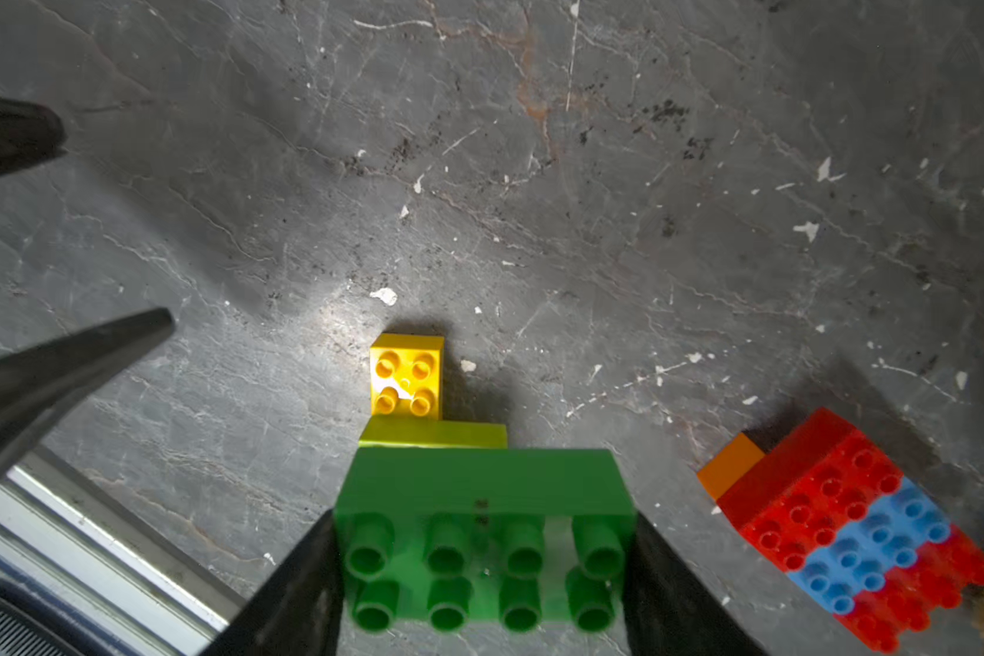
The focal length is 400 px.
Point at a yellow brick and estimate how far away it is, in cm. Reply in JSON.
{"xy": [406, 374], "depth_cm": 18.2}
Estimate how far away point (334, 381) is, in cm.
20.3
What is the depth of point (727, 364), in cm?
19.7
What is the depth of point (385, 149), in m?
0.176
